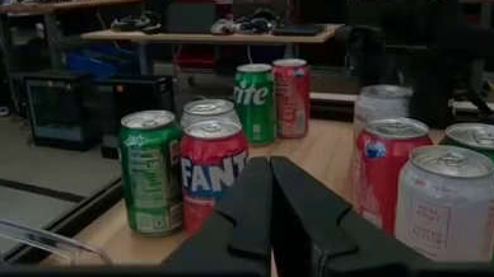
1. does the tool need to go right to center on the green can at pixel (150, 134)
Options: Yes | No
No
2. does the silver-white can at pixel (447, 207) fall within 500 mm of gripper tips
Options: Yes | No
Yes
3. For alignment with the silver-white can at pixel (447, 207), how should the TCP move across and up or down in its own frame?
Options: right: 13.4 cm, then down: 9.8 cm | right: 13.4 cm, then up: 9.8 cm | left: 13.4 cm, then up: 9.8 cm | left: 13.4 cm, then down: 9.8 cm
right: 13.4 cm, then down: 9.8 cm
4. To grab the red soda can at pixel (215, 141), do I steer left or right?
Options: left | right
left
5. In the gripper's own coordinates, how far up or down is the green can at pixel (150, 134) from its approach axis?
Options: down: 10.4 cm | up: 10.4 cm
down: 10.4 cm
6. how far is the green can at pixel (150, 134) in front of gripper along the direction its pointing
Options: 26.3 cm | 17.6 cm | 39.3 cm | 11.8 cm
26.3 cm
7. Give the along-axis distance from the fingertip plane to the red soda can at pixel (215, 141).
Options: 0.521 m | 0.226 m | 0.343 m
0.226 m
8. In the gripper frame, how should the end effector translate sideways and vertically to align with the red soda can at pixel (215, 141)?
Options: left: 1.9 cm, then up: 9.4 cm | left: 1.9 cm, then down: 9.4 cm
left: 1.9 cm, then down: 9.4 cm
